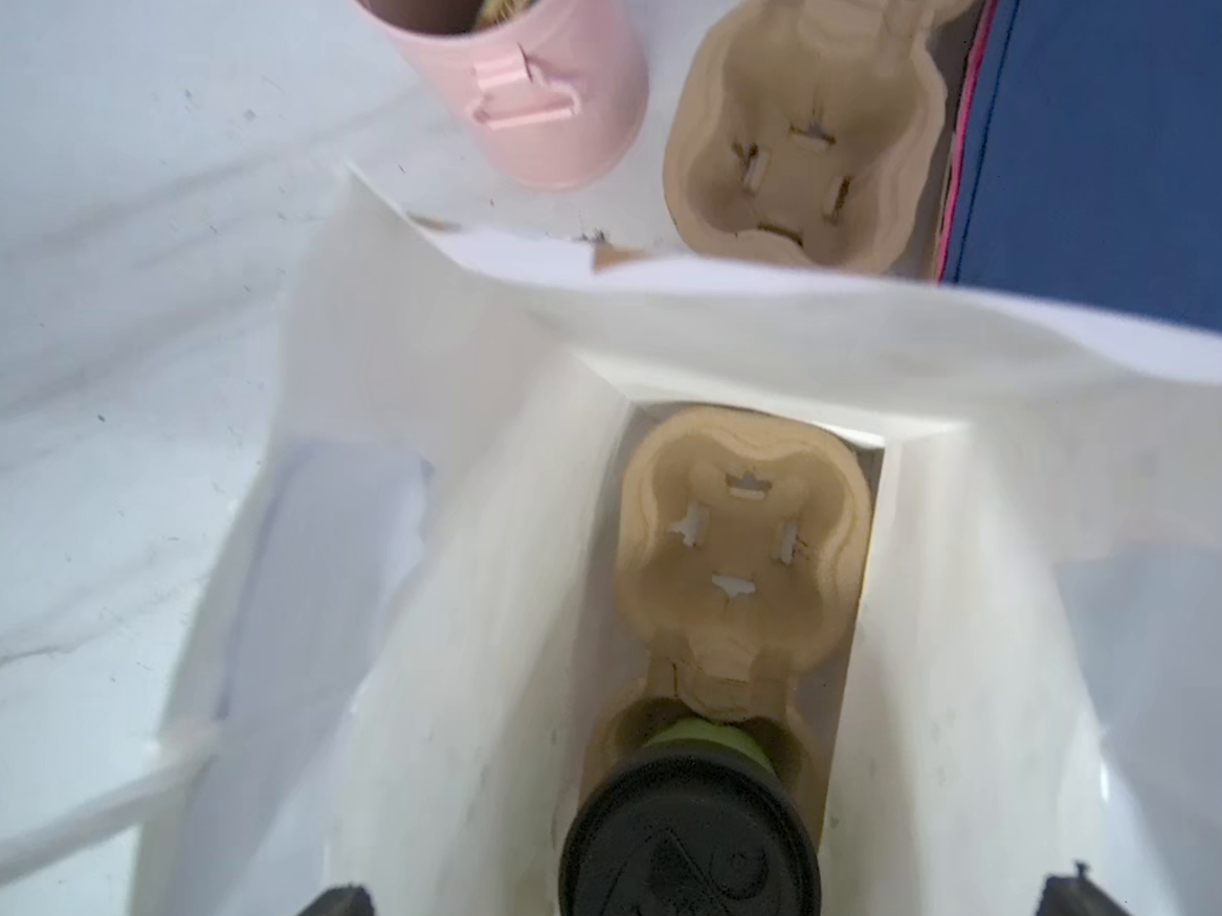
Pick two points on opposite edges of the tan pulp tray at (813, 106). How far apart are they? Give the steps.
Physical span ≈ 9.9 cm
Edge pixels: (710, 31), (946, 109)
Span in pixels = sqrt((946 - 710)^2 + (109 - 31)^2) = 249 px
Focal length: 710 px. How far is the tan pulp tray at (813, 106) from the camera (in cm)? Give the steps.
Distance from the camera = focal length * physical span / span in pixels = 710 * 9.9 / 249 = 28.2 cm
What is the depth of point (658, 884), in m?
0.225
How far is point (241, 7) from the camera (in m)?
0.362
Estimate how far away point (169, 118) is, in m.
0.367
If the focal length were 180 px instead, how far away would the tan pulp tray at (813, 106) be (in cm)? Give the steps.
Distance from the camera = focal length * physical span / span in pixels = 180 * 9.9 / 249 = 7.2 cm
